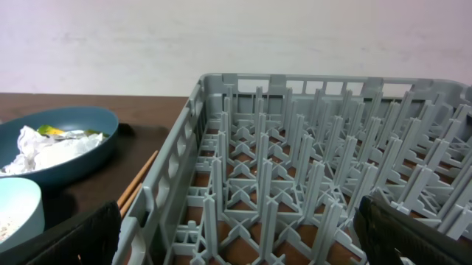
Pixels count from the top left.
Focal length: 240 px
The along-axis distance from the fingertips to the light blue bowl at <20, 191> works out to 15.0 centimetres.
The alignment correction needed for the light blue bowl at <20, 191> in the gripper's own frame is 25.1 centimetres left and 10.9 centimetres down.
